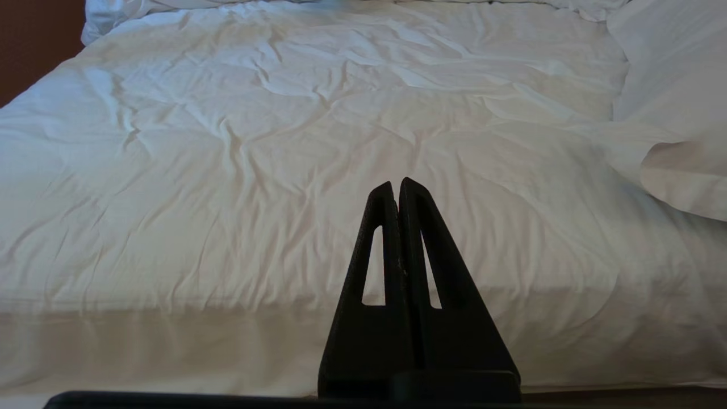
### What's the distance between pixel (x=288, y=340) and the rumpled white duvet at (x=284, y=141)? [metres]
0.315m

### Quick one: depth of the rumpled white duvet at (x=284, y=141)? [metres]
0.609m

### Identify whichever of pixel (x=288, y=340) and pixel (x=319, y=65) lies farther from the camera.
pixel (x=319, y=65)

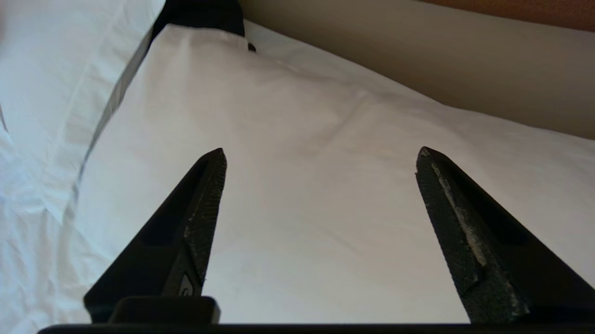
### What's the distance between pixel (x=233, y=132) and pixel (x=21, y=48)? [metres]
0.433m

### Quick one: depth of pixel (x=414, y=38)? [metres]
0.521m

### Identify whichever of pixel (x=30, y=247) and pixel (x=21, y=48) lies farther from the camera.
pixel (x=30, y=247)

